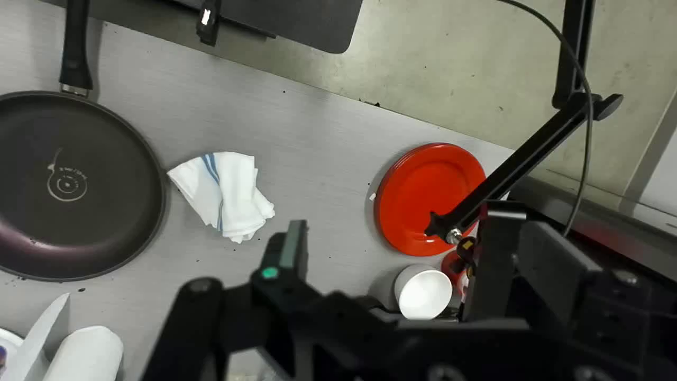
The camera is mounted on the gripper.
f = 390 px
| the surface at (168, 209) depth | 66 centimetres |
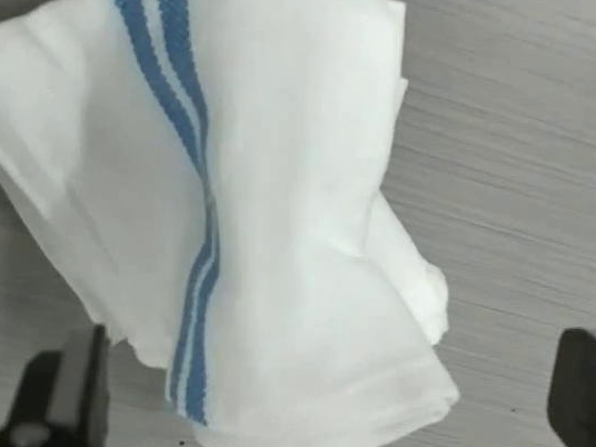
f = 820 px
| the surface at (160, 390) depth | 33 centimetres |
